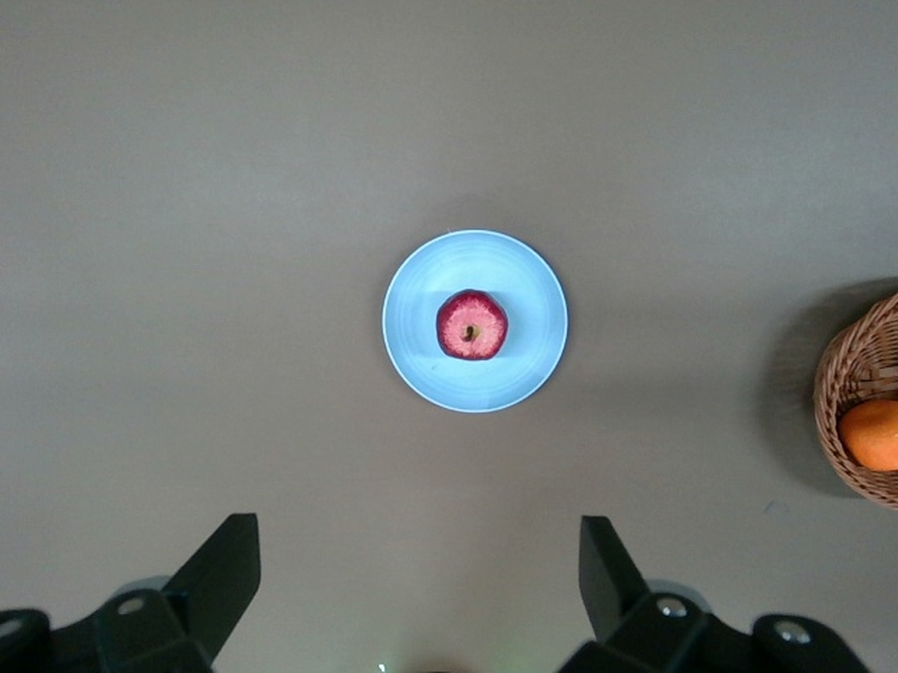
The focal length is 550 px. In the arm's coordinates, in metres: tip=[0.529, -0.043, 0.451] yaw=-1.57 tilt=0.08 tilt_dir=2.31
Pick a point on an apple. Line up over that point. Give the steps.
Apple: at (472, 321)
Spot straight below the gripper: (467, 350)
Offset right in the picture ~ 0.005 m
Offset up in the picture ~ 0.029 m
Picture right, in the arm's axes = (cos(yaw), sin(yaw)) = (cos(-1.57), sin(-1.57)) = (0.001, -1.000)
Picture up, in the arm's axes = (-sin(yaw), cos(yaw)) = (1.000, 0.001)
Move = offset right * picture right + offset up * picture up = 0.005 * (0.001, -1.000) + 0.029 * (1.000, 0.001) = (0.029, -0.005) m
Target = tip + move = (0.529, -0.043) + (0.029, -0.005) = (0.558, -0.048) m
Length of the move = sqrt(0.029**2 + (-0.005)**2) = 0.029 m
Lined up before moving (within 0.02 m)? 0.029 >= 0.02, so no
